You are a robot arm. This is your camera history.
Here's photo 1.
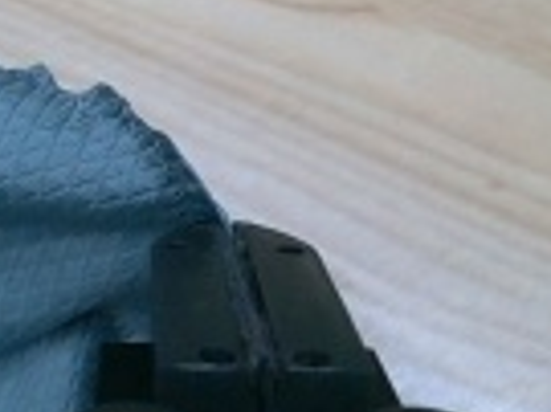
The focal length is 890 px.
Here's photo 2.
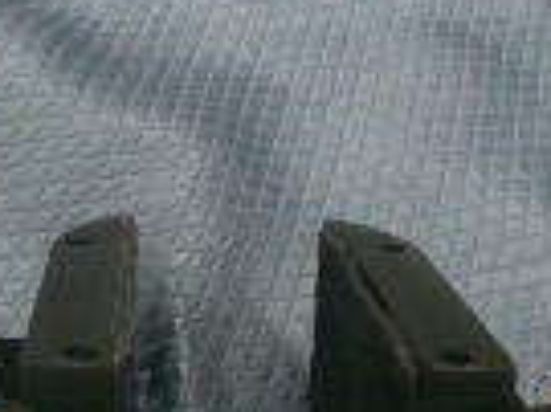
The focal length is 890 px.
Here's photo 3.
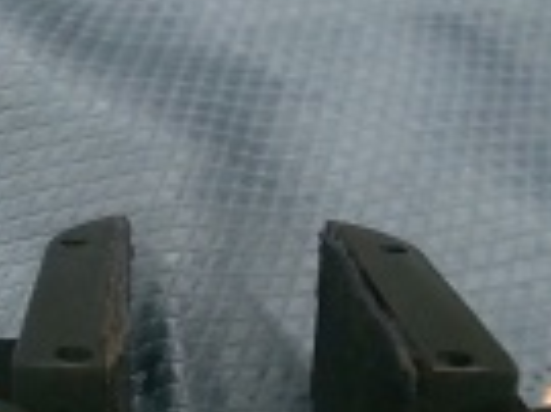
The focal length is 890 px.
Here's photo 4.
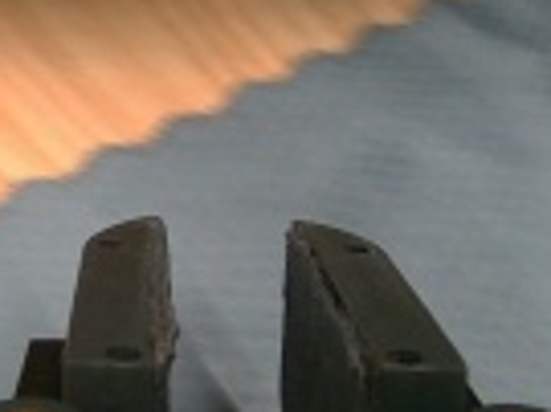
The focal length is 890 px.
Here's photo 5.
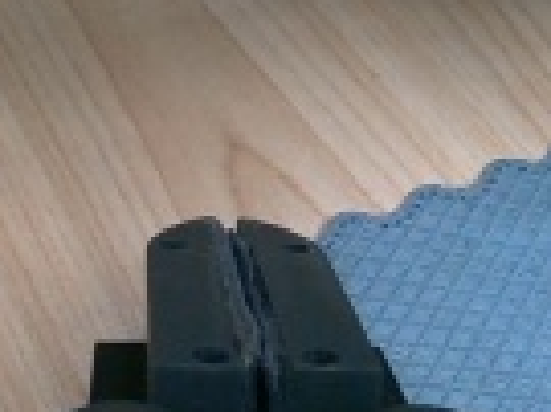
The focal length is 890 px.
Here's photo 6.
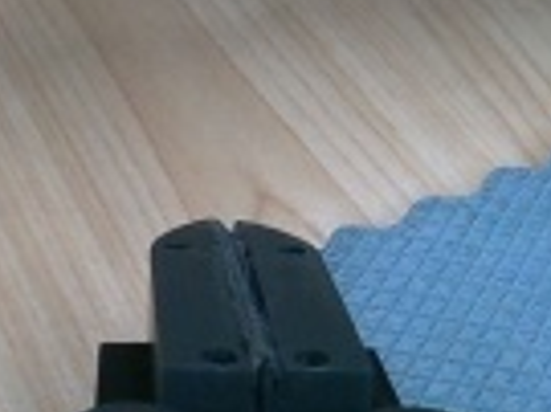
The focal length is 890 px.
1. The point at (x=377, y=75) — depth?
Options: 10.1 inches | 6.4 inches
6.4 inches
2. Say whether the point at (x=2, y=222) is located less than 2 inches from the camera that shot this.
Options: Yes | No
No
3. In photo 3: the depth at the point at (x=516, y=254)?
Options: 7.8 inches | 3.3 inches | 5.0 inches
5.0 inches
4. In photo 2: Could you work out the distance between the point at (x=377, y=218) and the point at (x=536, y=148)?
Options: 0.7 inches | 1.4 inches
1.4 inches
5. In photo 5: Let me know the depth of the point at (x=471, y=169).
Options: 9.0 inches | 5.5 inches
5.5 inches
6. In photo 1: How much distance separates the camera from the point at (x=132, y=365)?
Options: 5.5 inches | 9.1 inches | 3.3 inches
3.3 inches
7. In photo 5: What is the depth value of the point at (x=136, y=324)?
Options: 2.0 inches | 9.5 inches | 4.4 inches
4.4 inches
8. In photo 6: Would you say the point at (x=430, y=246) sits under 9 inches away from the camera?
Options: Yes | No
Yes
